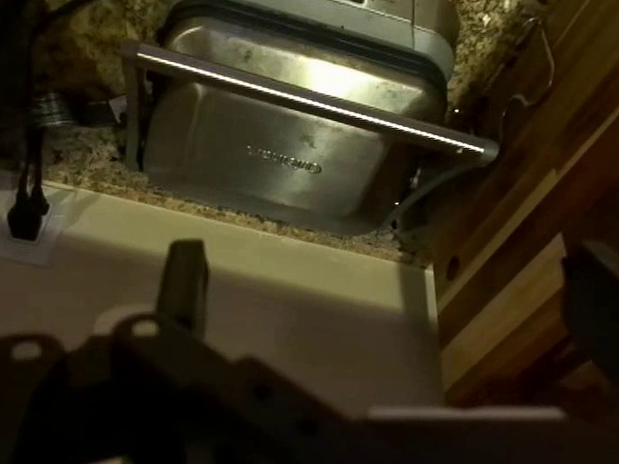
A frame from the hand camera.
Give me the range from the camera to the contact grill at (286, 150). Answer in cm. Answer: approx. 66.8 cm
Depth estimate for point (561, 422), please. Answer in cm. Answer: approx. 9.9 cm
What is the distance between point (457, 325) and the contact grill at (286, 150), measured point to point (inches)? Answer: approx. 10.4 in
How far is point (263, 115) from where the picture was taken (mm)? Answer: approx. 633 mm
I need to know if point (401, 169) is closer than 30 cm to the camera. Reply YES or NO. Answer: NO
